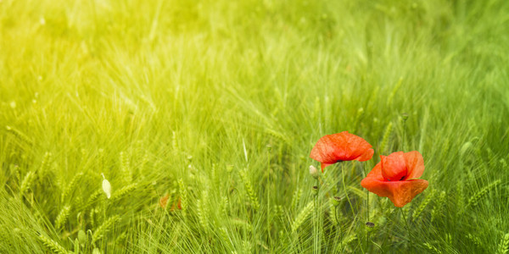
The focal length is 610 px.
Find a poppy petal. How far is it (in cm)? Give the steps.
Position in the image: (393, 187)
Opposite edges: (360, 181), (422, 191)
Apparent size = √((422 − 360)² + (191 − 181)²) = 63 px
Actual size ≈ 6.9 cm
Distance = focal length × actual size ÷ apparent size = 610 × 6.9 ÷ 63 = 66.8 cm
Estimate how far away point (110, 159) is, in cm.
85.8
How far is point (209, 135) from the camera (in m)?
0.944
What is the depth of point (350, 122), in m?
0.951
